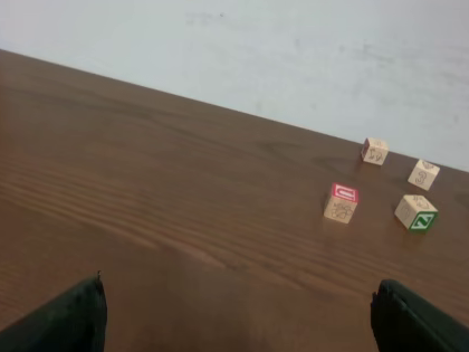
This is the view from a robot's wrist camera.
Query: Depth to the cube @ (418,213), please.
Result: 41.5 cm.
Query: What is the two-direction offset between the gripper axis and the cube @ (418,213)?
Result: 20.4 cm to the right, 15.7 cm down.
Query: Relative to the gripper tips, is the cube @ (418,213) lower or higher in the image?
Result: Higher.
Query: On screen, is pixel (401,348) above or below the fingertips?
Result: Below.
